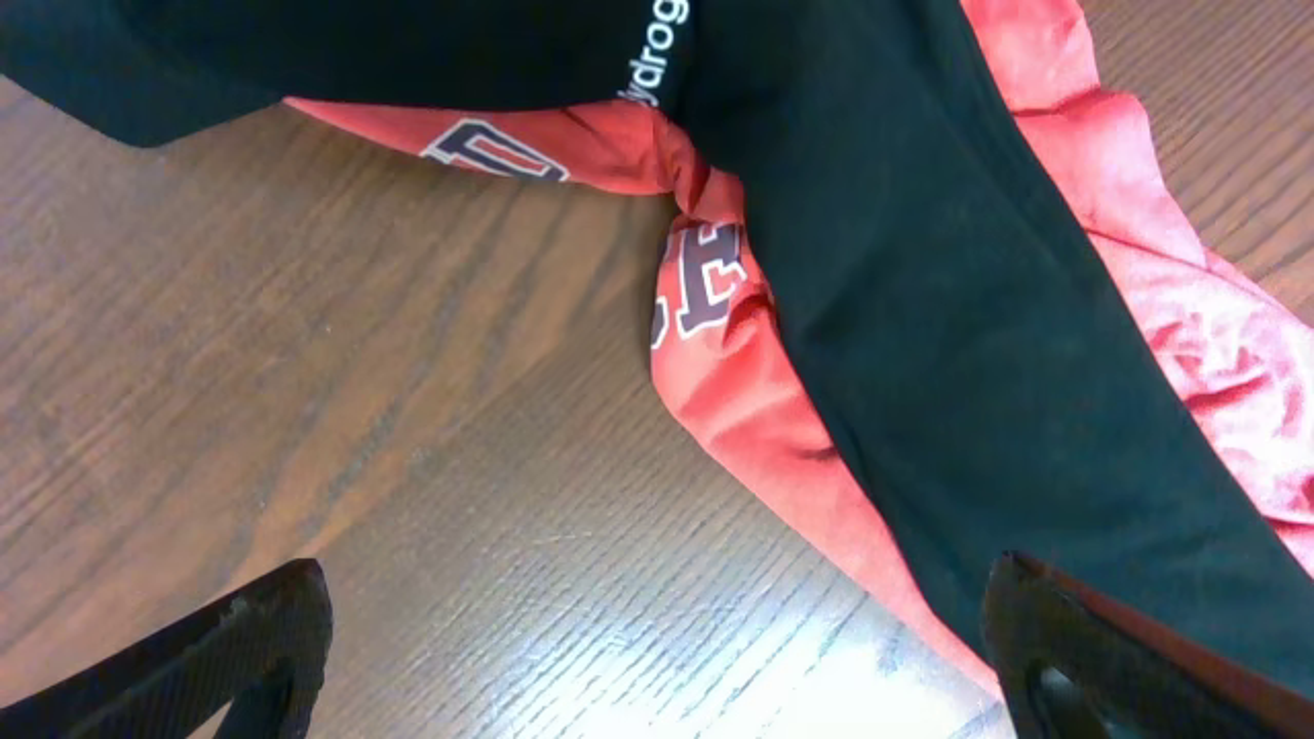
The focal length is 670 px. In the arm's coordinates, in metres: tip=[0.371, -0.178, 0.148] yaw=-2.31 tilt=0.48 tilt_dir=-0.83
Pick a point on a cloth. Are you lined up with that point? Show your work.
Cloth: pixel (1228, 345)
Going straight down, the gripper lands at: (634, 481)
Gap right in the image ≈ 0.224 m
Gap up in the image ≈ 0.053 m
Image right, in the arm's axes = (cos(yaw), sin(yaw)) = (cos(-2.31), sin(-2.31)) = (-0.674, -0.739)
Image up, in the arm's axes = (-sin(yaw), cos(yaw)) = (0.739, -0.674)
Move = gap right × image right + gap up × image up = 0.224 × (-0.674, -0.739) + 0.053 × (0.739, -0.674) = (-0.112, -0.201) m
Target = tip + move = (0.371, -0.178) + (-0.112, -0.201) = (0.259, -0.379) m
Length of the move = √((-0.112)² + (-0.201)²) = 0.230 m
Lined up (within 0.02 m)? 0.230 ≥ 0.02, so no
